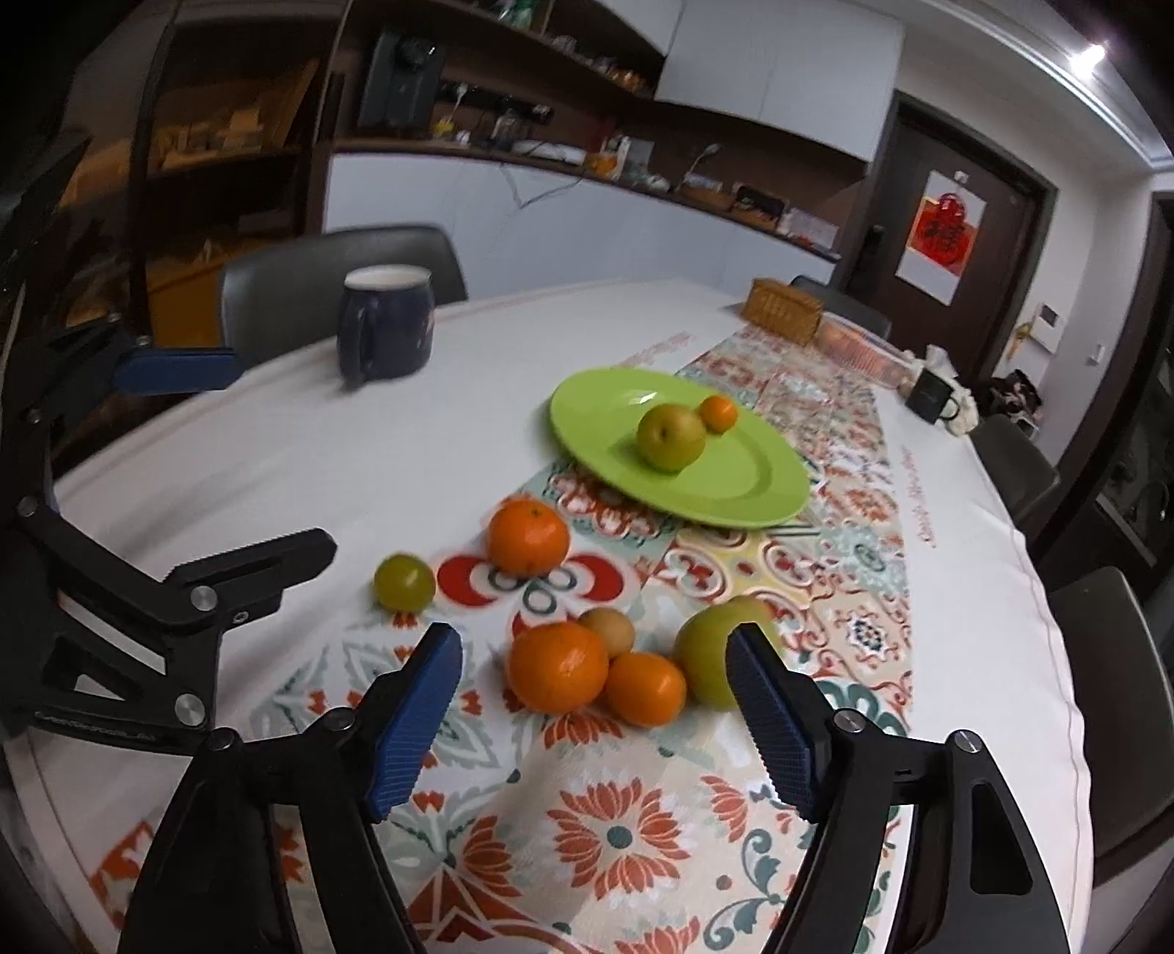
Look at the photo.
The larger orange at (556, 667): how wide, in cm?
3.9 cm
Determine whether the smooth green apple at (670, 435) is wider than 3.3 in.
nope
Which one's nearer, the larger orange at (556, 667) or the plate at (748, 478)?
the larger orange
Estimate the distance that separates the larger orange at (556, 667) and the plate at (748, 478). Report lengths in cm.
24.7 cm
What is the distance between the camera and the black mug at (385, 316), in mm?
313 mm
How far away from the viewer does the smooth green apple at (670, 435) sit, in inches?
11.9 in
